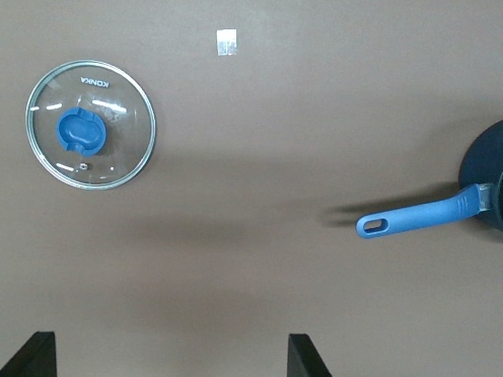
The blue knob is the target. How far do I shift sideways and vertically to align? Roughly is fine. Use a full sentence.
Lining up the fingers on the blue knob means moving them 14 cm left and 11 cm up.
What's the approach-axis offset to the blue knob from the fingertips? Roughly is fine. Use a full sentence.
The gripper's remaining advance to be level with the blue knob is 34 cm.
